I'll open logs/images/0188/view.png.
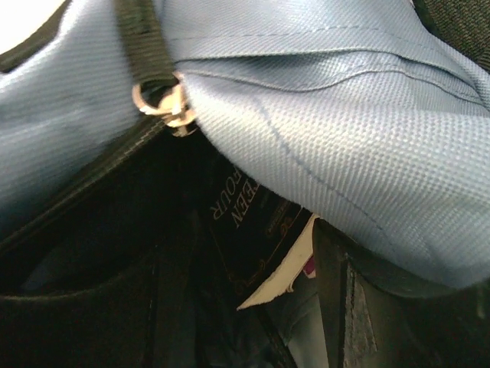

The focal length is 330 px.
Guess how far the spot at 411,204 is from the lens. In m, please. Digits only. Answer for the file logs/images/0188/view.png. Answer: 0.082
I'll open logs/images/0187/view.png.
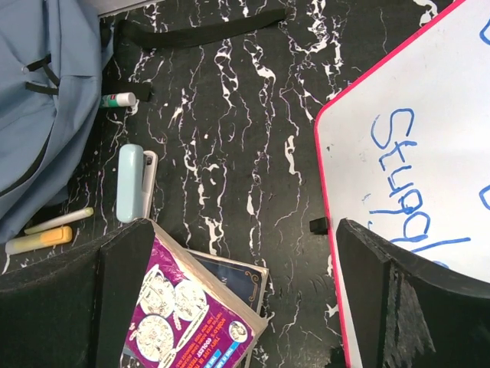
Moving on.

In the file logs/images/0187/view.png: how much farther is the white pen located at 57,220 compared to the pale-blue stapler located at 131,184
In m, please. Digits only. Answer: 0.070
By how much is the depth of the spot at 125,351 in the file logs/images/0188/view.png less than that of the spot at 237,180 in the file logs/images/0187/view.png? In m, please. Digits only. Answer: 0.364
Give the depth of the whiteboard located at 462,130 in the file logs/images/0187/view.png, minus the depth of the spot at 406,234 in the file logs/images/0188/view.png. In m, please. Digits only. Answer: 0.149
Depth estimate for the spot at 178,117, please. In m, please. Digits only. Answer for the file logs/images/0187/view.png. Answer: 0.497
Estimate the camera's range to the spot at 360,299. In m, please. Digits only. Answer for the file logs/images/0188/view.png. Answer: 0.074
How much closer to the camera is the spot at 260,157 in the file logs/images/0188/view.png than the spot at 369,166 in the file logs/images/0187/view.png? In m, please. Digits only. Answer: 0.231
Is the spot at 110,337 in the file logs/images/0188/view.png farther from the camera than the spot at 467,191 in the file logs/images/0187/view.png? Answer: No.
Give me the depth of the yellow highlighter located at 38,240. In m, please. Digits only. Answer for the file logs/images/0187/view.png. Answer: 0.508
